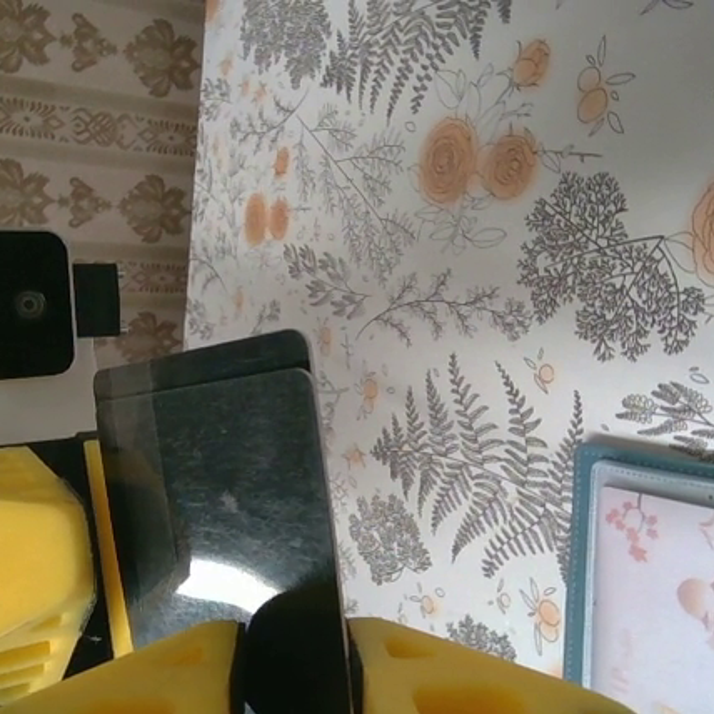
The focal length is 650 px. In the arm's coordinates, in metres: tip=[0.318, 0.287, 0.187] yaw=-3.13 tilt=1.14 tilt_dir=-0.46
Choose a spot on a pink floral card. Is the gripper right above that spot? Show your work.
Pink floral card: at (678, 609)
Spot straight below the gripper: (296, 648)
Error right in the image ≈ -0.044 m (as if seen from straight overhead; perspective puts the point's pixel right of the landing spot)
Error up in the image ≈ -0.034 m (as if seen from straight overhead; perspective puts the point's pixel above the landing spot)
Image right, in the arm's axes = (cos(yaw), sin(yaw)) = (cos(-3.13), sin(-3.13)) = (-1.000, -0.012)
Image up, in the arm's axes = (-sin(yaw), cos(yaw)) = (0.012, -1.000)
Move = error right · image right + error up · image up = -0.044 · (-1.000, -0.012) + (-0.034) · (0.012, -1.000) = (0.044, 0.035) m
New position = tip + move = (0.318, 0.287) + (0.044, 0.035) = (0.362, 0.322) m
Distance to move = √(0.044² + 0.035²) = 0.056 m
Lined up (within 0.02 m)? 0.056 ≥ 0.02, so no
